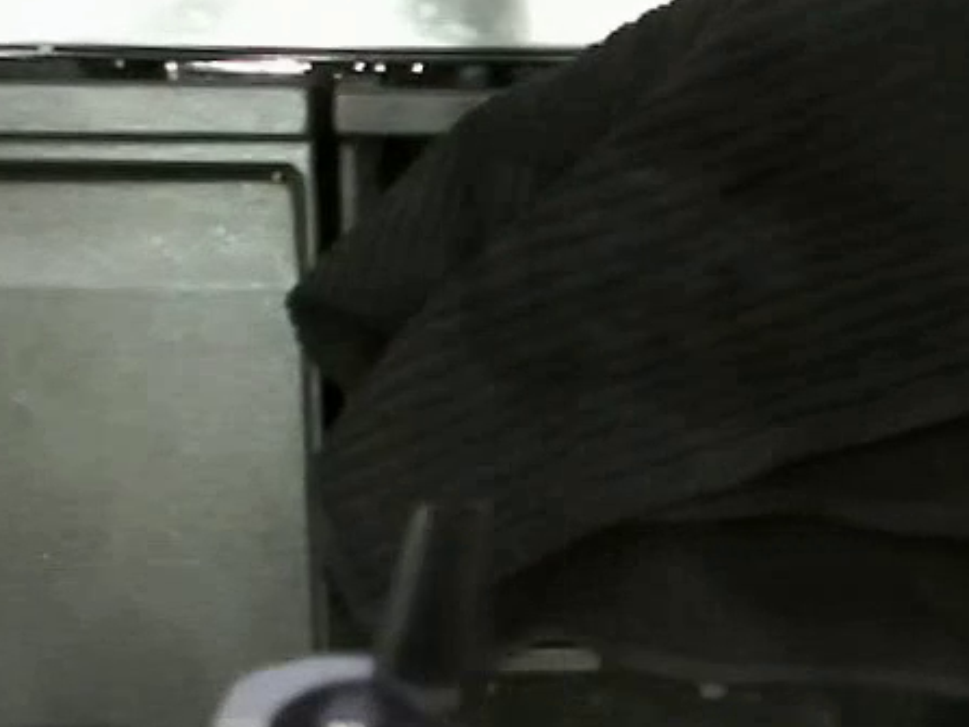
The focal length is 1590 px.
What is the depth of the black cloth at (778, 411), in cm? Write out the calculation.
True span ≈ 22.1 cm
Opposite edges: (563, 70), (954, 688)
Apparent span = √((954 − 563)² + (688 − 70)²) = 731 px
Distance = focal length × true span ÷ apparent span = 1590 × 22.1 ÷ 731 = 48.1 cm
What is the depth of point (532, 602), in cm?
48.0
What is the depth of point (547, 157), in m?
0.486
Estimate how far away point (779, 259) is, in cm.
46.4
